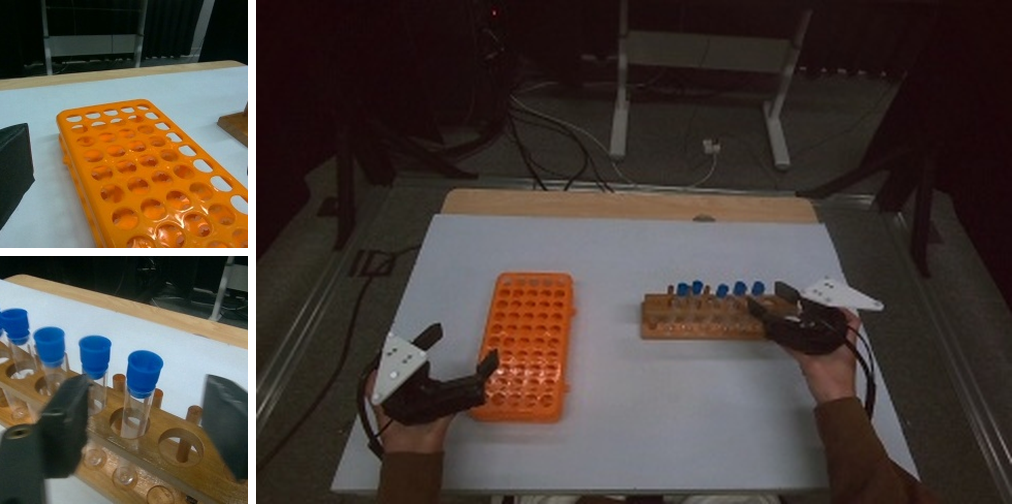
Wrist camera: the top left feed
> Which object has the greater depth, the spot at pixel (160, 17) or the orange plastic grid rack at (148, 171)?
spot at pixel (160, 17)
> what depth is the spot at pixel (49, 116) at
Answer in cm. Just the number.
33.7
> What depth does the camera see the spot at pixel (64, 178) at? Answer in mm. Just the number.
240
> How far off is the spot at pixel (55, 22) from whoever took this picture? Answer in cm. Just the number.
183.7
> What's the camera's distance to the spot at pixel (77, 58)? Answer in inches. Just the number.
87.9
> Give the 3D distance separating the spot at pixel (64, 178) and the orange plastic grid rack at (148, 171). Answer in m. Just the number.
0.099
